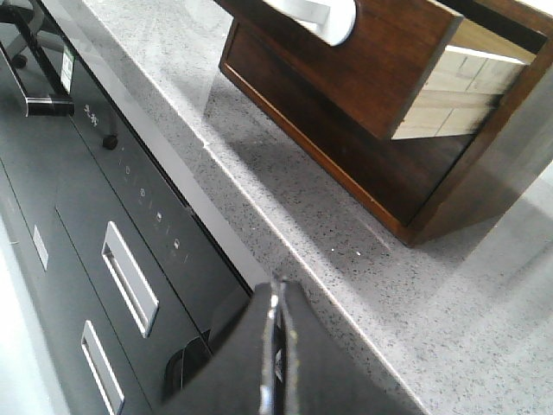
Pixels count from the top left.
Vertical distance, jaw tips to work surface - 4 inches
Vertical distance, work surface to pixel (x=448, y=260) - 0 inches
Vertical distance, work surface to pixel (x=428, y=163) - 3 inches
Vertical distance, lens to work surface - 8 inches
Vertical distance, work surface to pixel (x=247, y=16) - 5 inches
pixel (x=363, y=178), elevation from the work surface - 1 inch
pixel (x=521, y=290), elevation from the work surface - 0 inches
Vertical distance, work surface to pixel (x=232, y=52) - 1 inch
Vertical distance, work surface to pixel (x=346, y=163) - 1 inch
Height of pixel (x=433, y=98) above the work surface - 6 inches
